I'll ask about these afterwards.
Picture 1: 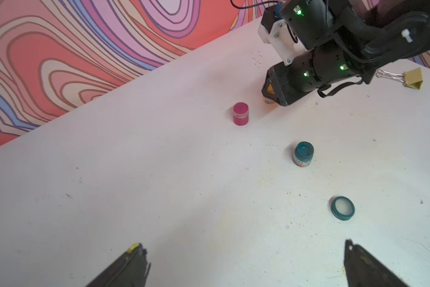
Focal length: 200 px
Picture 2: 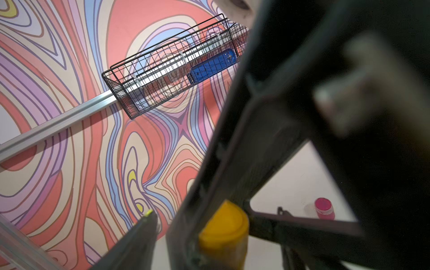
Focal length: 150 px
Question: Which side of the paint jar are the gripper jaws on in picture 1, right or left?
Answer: left

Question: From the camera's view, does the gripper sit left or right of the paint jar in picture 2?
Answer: left

